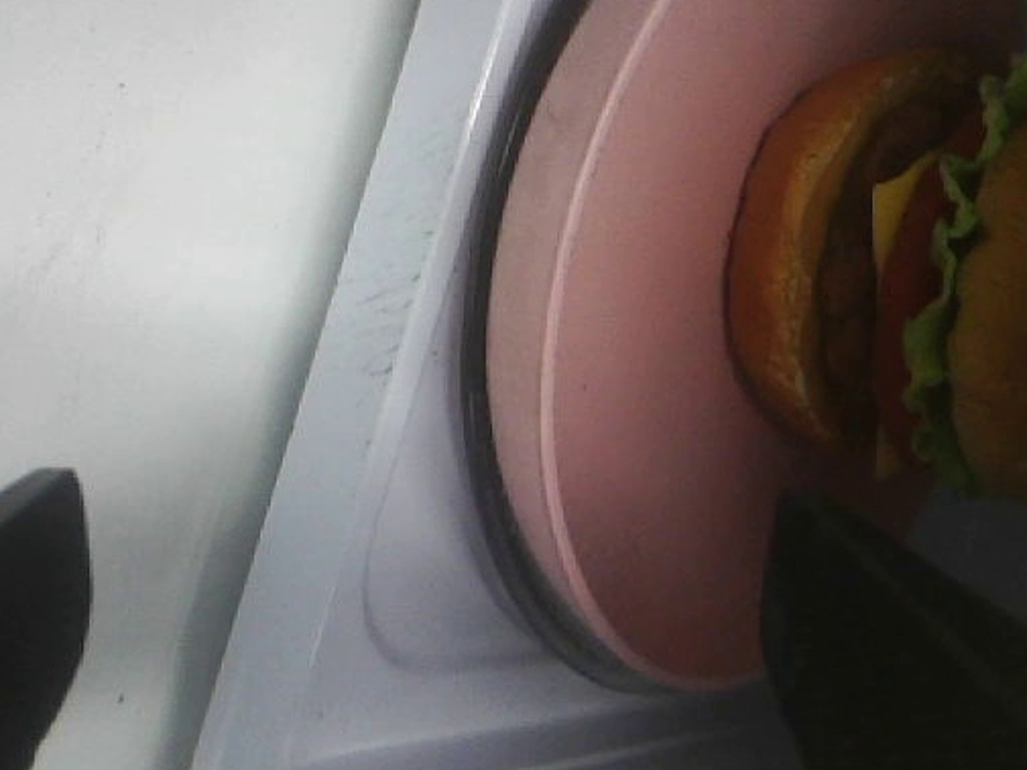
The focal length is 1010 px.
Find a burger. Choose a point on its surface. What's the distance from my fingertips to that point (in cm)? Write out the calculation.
Where the fingertips would meet: pixel (440, 553), depth ≈ 12.0 cm
Burger: pixel (910, 257), depth ≈ 21.2 cm
Forward = object depth − fingertip depth = 21.2 − 12.0 = 9.2 cm
Right of the fingertips ≈ 9.8 cm
Down from the fingertips ≈ -3.8 cm
Straight-line distance = √(forward² + right² + down²) = √(9.2² + 9.8² + (-3.8)²) = 14.0 cm
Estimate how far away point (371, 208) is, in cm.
21.7
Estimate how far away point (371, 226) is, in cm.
21.5
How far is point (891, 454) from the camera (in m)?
0.231
